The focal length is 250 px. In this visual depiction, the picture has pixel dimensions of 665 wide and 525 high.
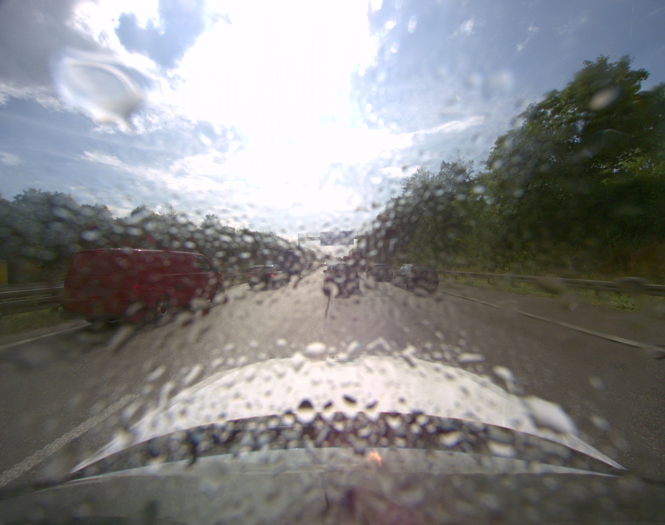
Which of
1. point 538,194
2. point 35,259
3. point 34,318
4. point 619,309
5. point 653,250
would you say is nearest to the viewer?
point 34,318

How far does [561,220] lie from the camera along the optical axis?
16.8m

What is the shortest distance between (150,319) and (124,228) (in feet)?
264

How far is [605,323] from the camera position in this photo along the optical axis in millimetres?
5700

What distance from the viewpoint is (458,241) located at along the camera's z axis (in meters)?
27.5

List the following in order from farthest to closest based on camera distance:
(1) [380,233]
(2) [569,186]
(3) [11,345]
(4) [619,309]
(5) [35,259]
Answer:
(1) [380,233]
(5) [35,259]
(2) [569,186]
(4) [619,309]
(3) [11,345]

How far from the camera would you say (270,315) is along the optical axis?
7.20 metres

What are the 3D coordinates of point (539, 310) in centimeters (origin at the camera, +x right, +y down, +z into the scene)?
(610, 146, 751)

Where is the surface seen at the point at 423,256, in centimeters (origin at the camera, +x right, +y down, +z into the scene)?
(1336, -75, 3851)

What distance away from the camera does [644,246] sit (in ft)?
38.2

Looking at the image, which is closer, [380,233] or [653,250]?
[653,250]

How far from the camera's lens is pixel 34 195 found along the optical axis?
48864 mm

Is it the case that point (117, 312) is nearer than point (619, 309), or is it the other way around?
point (117, 312)

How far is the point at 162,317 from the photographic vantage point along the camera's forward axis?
21.4ft

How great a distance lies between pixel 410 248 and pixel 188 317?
148ft

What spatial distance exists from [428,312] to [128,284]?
777 cm

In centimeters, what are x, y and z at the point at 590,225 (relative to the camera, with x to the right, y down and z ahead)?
(1529, -209, 1503)

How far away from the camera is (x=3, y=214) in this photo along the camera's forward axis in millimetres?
38749

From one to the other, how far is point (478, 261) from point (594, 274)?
10.8 metres

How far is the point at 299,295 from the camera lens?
11.8 m

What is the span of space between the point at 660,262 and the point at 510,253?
7972mm

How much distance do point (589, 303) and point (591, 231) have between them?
9.34 metres

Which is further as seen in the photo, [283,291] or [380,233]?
[380,233]
